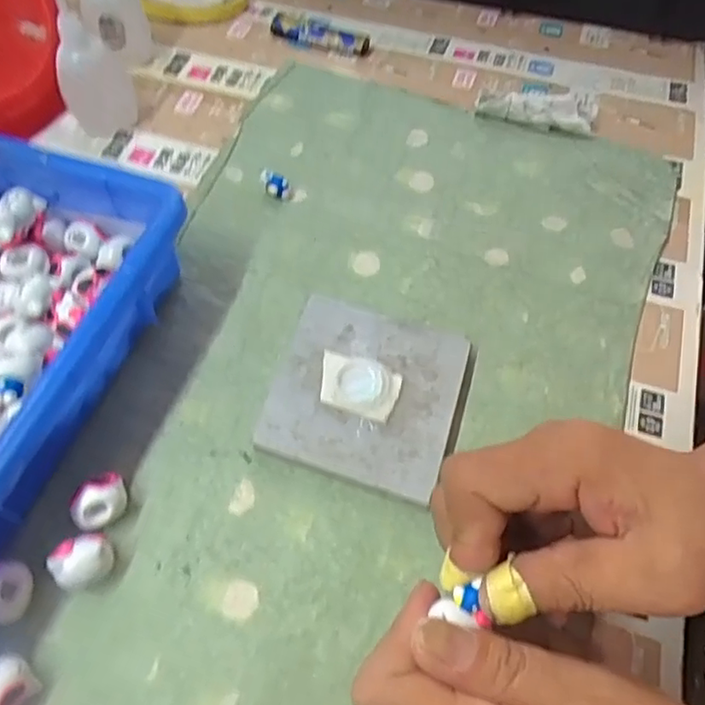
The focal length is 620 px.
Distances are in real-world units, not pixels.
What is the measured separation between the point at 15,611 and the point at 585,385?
0.998ft

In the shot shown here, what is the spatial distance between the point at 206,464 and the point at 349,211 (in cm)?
18.9

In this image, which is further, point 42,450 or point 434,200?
point 434,200

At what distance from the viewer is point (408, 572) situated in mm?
296

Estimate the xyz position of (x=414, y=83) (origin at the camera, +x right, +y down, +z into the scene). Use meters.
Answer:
(0.047, -0.207, 0.474)

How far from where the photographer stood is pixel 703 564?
206 millimetres

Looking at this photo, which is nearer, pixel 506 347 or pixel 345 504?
pixel 345 504

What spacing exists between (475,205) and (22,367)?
288 millimetres

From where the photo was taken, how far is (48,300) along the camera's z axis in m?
0.34

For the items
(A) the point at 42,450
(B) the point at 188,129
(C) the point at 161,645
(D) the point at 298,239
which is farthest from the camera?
(B) the point at 188,129

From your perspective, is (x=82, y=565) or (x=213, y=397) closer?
(x=82, y=565)

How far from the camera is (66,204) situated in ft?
1.21

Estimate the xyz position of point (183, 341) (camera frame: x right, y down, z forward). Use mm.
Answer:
(-99, -6, 361)

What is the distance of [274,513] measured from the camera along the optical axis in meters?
0.31

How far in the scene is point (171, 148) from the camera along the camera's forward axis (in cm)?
43.5

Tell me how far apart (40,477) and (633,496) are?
268 millimetres

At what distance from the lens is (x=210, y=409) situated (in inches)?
13.26

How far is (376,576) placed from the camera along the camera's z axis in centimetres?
29.5

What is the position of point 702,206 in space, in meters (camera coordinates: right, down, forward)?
(0.236, -0.099, 0.418)

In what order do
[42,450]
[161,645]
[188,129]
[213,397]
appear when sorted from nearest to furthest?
[161,645] < [42,450] < [213,397] < [188,129]

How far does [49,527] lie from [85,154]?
26.8 cm

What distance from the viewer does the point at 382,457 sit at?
0.32 metres

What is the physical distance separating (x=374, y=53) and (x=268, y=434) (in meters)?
0.33
